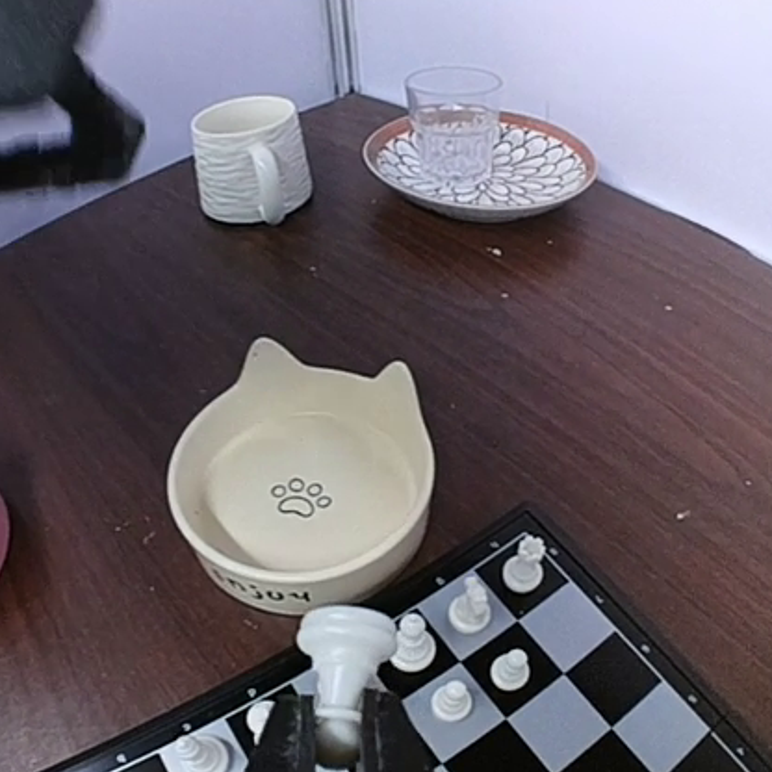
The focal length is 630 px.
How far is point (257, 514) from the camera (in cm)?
31.0
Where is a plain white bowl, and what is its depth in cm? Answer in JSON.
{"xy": [301, 476], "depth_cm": 32.4}
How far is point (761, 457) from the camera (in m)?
0.308
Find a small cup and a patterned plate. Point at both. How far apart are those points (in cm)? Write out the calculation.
Small cup: at (247, 140), depth ≈ 47.1 cm
Patterned plate: at (544, 167), depth ≈ 53.6 cm
Difference across the image ≈ 26.5 cm
Depth difference = 53.6 − 47.1 = 6.5 cm
Total distance = √(difference across the image² + depth difference²) = √(26.5² + 6.5²) = 27.3 cm
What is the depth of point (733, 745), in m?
0.192
